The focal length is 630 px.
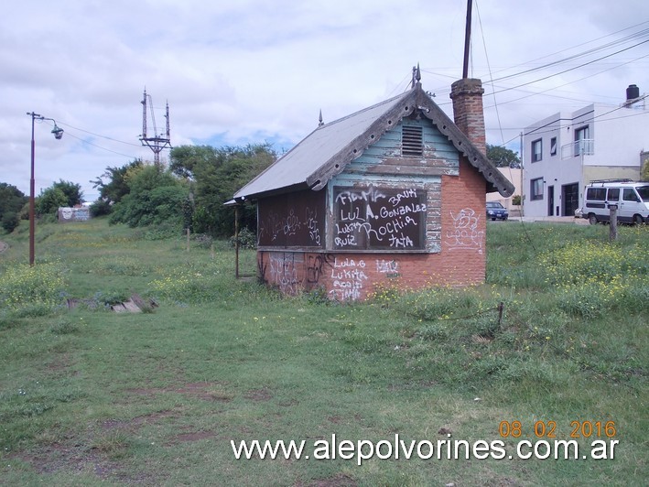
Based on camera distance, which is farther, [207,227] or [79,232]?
[79,232]

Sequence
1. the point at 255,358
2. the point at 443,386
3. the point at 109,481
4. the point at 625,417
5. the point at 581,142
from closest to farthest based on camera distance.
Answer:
1. the point at 109,481
2. the point at 625,417
3. the point at 443,386
4. the point at 255,358
5. the point at 581,142

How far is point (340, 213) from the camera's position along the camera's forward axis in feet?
45.7

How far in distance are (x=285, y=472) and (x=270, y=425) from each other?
1140 mm

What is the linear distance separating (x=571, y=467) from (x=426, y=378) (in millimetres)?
2912

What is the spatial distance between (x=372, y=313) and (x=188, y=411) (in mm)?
6089

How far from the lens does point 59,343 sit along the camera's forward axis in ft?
33.6

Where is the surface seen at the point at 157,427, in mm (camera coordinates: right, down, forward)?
(-1669, 1839, 6280)

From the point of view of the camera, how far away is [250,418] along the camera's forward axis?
6433 mm

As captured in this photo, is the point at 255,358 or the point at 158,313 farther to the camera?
the point at 158,313

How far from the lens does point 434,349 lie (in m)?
8.84

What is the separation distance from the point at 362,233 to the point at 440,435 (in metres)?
8.49

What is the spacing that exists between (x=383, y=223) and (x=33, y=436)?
31.1 feet

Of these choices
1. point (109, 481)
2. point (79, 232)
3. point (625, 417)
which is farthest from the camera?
point (79, 232)

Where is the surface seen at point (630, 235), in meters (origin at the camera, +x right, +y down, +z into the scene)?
(9.78, -0.25, 20.07)

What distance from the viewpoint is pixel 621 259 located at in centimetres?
1504

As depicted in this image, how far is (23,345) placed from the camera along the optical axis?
10309 mm

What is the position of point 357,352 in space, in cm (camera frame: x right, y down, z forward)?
(49, 163, 932)

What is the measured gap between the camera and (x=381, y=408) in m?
6.67

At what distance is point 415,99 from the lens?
14.0m

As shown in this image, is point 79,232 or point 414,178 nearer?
point 414,178

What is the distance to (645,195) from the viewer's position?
2735cm

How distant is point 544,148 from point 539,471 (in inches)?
1733
